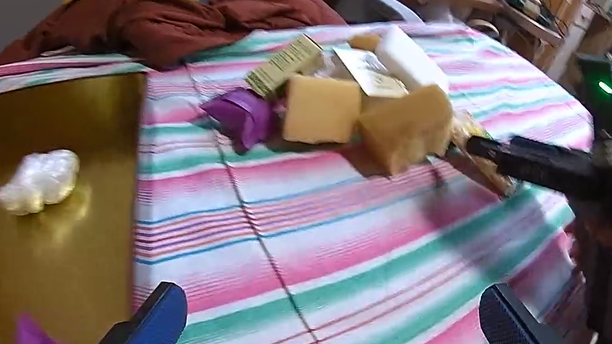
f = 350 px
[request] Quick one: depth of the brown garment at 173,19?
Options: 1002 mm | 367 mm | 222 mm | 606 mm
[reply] 367 mm
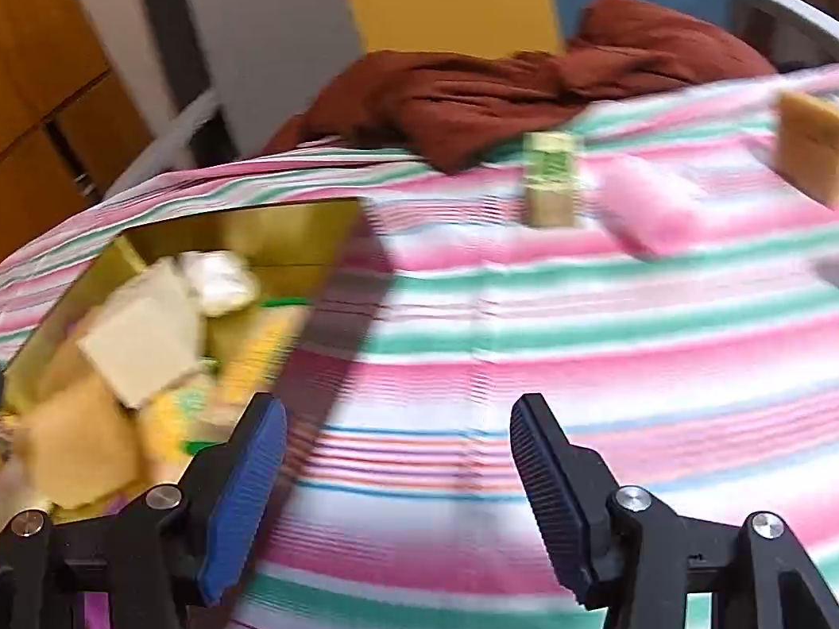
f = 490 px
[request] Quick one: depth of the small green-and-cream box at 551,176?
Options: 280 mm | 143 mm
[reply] 280 mm
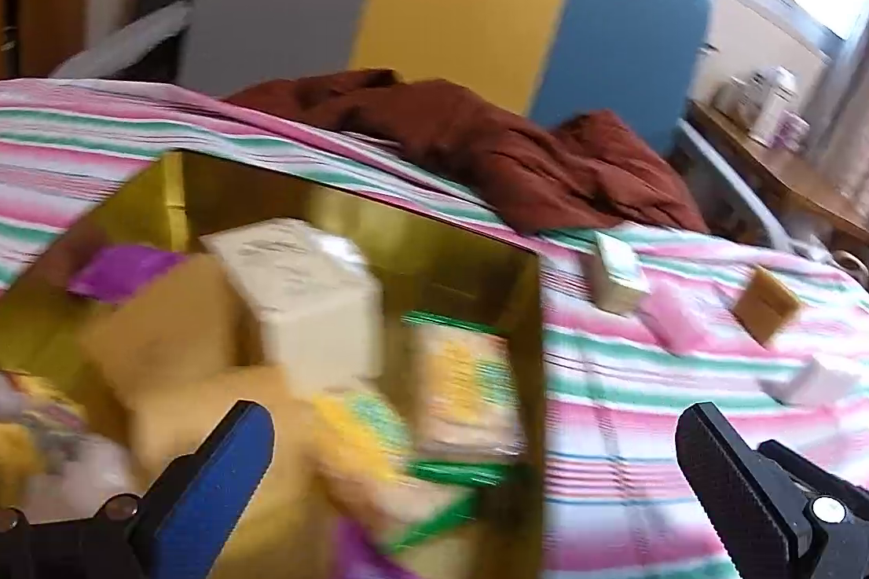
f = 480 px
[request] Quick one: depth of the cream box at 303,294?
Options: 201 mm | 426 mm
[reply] 201 mm
